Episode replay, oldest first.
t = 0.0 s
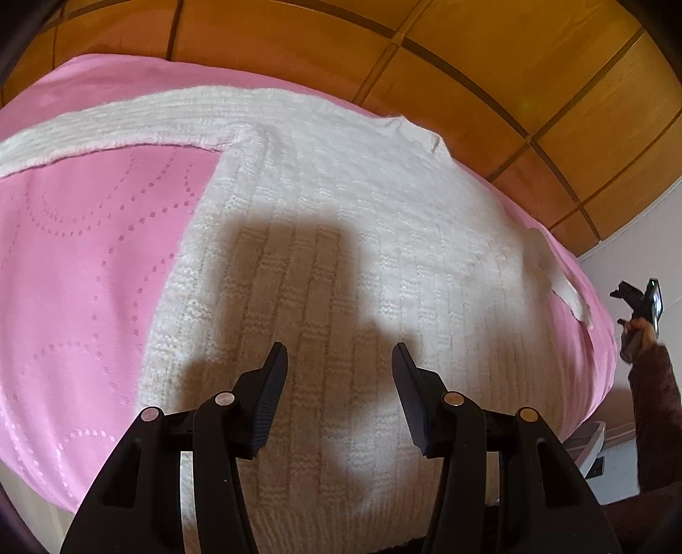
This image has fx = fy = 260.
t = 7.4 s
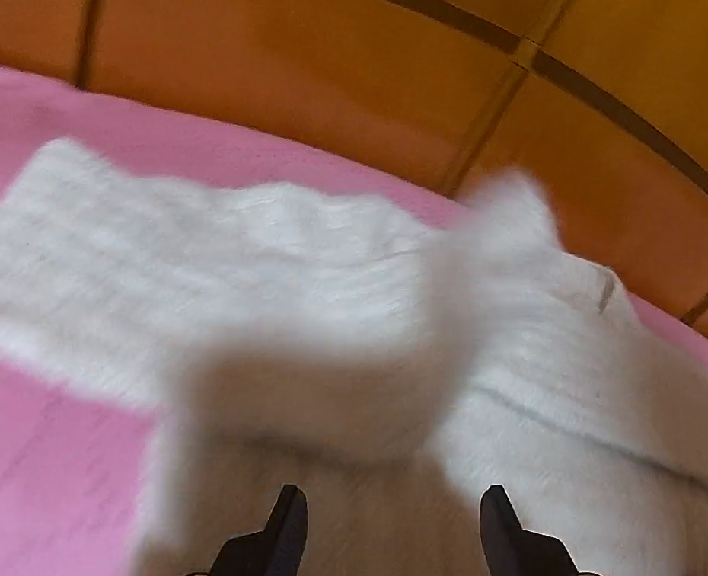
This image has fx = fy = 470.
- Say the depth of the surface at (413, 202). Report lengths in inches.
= 15
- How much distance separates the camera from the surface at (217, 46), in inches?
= 14
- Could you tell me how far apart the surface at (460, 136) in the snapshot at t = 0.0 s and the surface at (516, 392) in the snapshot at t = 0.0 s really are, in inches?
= 19
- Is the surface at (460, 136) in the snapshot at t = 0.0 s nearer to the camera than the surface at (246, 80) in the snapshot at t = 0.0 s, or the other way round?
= surface at (246, 80) in the snapshot at t = 0.0 s
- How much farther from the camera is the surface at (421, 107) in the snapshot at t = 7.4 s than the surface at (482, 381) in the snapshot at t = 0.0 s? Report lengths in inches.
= 9
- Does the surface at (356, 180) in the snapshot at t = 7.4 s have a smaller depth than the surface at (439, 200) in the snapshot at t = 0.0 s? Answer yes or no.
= No.
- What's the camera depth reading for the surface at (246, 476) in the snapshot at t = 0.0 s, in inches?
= 3
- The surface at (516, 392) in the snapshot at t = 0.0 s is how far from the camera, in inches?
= 7
